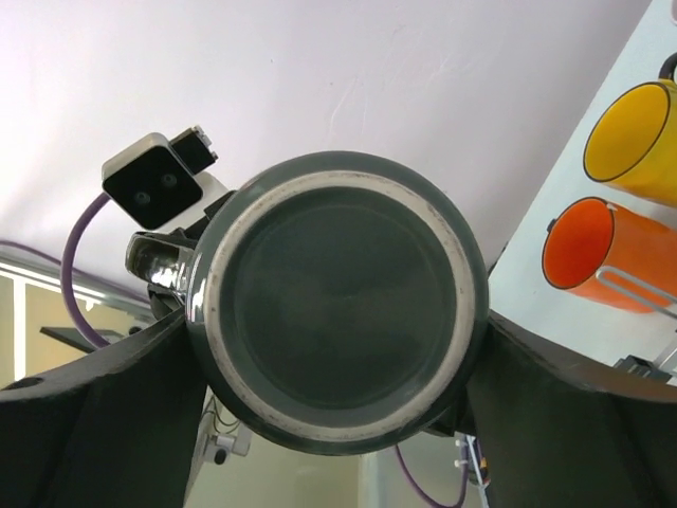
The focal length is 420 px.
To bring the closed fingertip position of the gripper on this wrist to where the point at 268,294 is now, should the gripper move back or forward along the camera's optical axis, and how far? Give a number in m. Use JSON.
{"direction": "back", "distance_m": 0.042}

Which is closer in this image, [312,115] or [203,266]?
[203,266]

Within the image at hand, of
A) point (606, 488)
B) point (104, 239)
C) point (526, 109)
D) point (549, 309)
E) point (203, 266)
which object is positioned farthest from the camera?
point (104, 239)

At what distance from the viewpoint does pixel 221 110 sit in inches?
25.99

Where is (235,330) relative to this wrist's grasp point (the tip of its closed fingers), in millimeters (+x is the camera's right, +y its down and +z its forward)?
(-27, 2, -43)

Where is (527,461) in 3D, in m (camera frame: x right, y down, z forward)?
(0.039, 0.044, 0.087)

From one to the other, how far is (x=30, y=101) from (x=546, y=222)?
82.7cm

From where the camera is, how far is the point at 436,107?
644mm

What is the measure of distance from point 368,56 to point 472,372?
602mm

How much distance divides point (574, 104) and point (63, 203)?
0.89 meters

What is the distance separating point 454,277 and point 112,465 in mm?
84

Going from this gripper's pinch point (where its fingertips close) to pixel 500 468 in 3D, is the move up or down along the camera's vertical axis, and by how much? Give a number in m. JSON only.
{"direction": "down", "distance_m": 0.036}

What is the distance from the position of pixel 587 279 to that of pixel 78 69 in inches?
29.64

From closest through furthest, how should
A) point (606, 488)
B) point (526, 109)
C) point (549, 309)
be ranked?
point (606, 488) → point (549, 309) → point (526, 109)

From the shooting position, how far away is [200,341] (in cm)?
10.5

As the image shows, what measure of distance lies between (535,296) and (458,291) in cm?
49.6

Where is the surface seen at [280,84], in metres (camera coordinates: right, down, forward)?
(-0.097, -0.267, 0.639)

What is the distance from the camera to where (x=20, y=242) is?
795 mm

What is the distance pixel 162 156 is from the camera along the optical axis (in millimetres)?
228

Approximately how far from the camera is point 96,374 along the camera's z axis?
7.9 centimetres

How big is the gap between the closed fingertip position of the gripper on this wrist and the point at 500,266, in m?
0.57

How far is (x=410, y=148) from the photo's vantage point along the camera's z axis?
0.68m

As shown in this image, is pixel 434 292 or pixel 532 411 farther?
pixel 434 292

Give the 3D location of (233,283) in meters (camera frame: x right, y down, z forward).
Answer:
(-0.028, 0.007, 0.105)

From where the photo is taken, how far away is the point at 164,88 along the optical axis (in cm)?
64.8

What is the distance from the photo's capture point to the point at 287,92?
0.64 m
